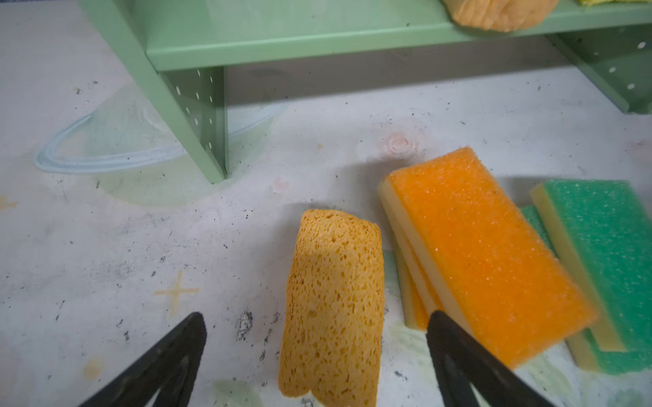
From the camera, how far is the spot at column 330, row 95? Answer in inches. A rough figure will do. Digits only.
11

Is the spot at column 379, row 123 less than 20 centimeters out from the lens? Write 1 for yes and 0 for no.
0

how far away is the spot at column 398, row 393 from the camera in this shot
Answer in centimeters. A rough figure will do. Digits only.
16

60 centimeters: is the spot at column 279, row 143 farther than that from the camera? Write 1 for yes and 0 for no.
0

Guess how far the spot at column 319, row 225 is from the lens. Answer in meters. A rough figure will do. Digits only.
0.17

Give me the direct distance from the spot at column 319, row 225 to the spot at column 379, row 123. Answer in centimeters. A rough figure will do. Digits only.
15

